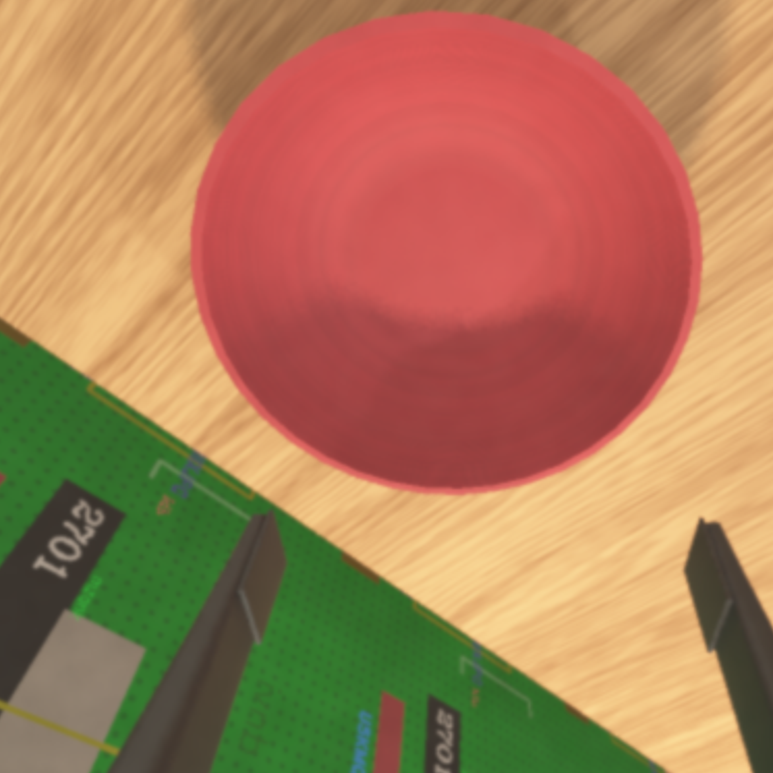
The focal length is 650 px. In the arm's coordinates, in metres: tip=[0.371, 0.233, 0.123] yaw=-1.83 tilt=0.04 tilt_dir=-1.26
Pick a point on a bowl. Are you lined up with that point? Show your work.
Bowl: at (446, 253)
Going straight down, the gripper lands at: (477, 299)
Offset right in the image ~ -0.010 m
Offset up in the image ~ 0.016 m
Image right, in the arm's axes = (cos(yaw), sin(yaw)) = (cos(-1.83), sin(-1.83)) = (-0.256, -0.967)
Image up, in the arm's axes = (-sin(yaw), cos(yaw)) = (0.967, -0.256)
Move = offset right * image right + offset up * image up = -0.010 * (-0.256, -0.967) + 0.016 * (0.967, -0.256) = (0.018, 0.006) m
Goal = tip + move = (0.371, 0.233) + (0.018, 0.006) = (0.389, 0.239) m
Distance to move = sqrt(0.018**2 + 0.006**2) = 0.019 m
Lined up (within 0.02 m)? 0.019 < 0.02, so yes
